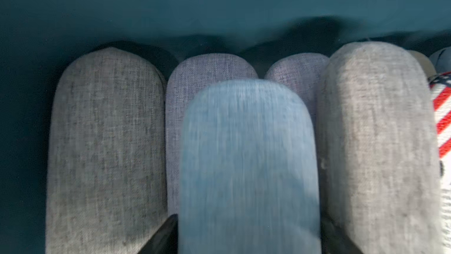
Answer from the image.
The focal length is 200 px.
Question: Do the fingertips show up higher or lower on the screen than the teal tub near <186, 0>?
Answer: lower

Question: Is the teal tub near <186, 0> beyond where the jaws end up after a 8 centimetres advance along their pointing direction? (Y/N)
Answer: N

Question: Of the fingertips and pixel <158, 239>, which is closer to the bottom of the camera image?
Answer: pixel <158, 239>

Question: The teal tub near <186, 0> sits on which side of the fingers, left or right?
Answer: left

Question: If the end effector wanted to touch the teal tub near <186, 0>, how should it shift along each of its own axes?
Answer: left: 2.8 centimetres / up: 8.6 centimetres / forward: 3.7 centimetres

